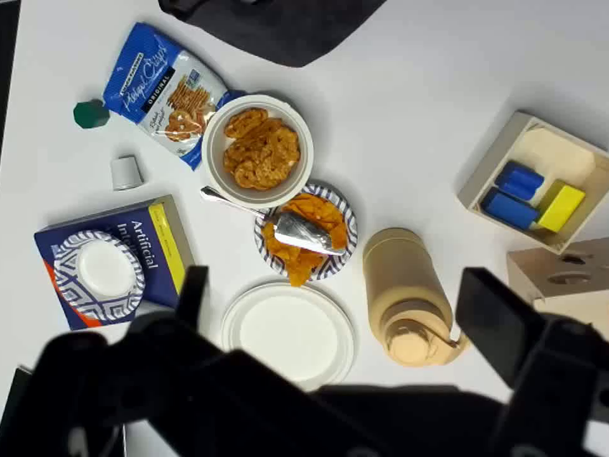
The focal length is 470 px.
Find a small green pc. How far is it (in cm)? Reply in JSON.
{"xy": [91, 113], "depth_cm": 67.8}
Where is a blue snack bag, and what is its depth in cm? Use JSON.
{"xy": [165, 88], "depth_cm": 66.1}
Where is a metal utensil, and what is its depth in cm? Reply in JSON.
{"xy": [303, 234], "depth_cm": 68.5}
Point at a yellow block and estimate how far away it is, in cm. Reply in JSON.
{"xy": [561, 205], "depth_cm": 60.6}
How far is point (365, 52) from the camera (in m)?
0.619
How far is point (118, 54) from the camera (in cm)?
68.6
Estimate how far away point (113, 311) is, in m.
0.751
